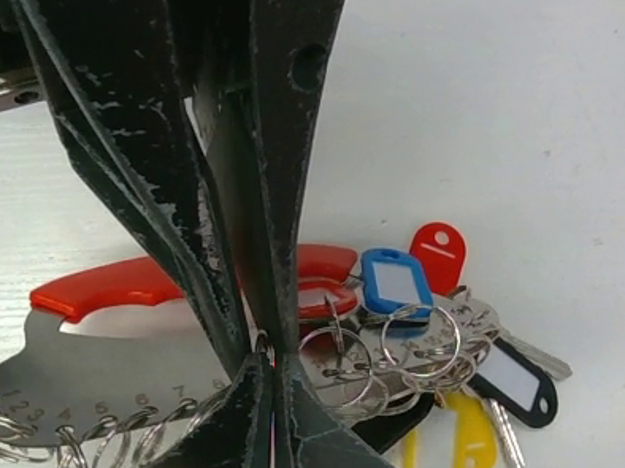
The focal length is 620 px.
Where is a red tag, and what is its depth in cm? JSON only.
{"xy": [438, 245], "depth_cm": 24.5}
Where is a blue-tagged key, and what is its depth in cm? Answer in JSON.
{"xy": [394, 275], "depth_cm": 19.2}
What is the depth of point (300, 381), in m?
0.121
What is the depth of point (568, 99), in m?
0.272
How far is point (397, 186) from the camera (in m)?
0.253
